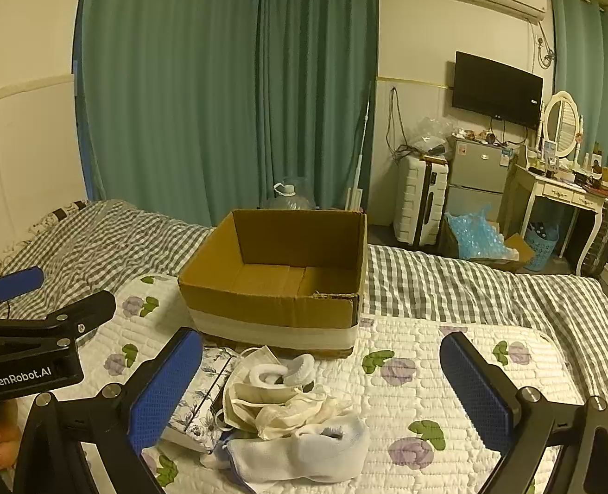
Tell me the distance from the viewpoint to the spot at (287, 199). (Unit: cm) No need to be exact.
167 centimetres
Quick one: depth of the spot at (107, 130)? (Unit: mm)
878 millimetres
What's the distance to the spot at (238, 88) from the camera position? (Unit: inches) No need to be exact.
69 inches
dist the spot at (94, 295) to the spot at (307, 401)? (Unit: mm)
196 millimetres
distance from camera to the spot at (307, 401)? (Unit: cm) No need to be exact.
23 centimetres
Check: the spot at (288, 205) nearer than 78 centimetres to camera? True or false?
false
